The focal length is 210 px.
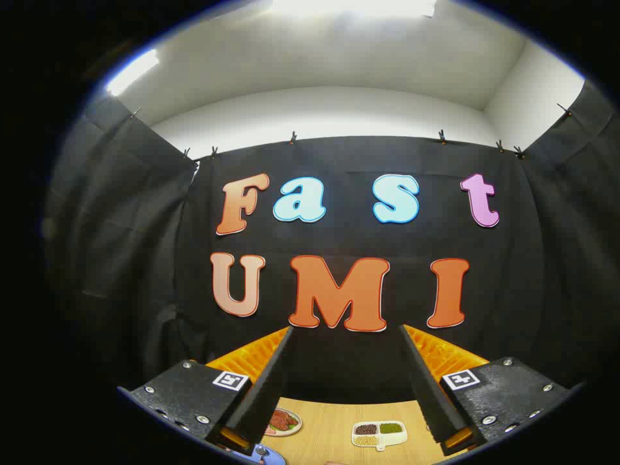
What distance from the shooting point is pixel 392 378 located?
548 millimetres

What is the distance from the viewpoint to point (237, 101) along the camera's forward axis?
1.591m

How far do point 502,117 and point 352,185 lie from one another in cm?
183.7

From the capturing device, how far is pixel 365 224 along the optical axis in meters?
0.708

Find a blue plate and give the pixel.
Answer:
(272,458)

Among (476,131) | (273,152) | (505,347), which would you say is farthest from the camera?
(476,131)

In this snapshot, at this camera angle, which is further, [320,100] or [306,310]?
[320,100]

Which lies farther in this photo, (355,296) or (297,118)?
(297,118)

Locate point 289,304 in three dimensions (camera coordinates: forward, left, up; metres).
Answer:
(0.728, 0.082, -0.296)

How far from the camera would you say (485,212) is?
584 millimetres

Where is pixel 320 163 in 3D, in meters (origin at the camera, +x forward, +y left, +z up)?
(0.835, -0.035, 0.326)

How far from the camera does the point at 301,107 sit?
1.463 meters

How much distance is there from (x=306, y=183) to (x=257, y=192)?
8.82 inches

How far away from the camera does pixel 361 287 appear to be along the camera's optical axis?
658mm

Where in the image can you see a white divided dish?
(380,434)

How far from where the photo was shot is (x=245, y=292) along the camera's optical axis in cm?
79.2

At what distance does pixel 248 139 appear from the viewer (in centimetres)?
142.8

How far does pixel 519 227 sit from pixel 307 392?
1150 millimetres

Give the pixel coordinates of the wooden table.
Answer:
[324,433]

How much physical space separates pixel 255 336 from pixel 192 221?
26.74 inches
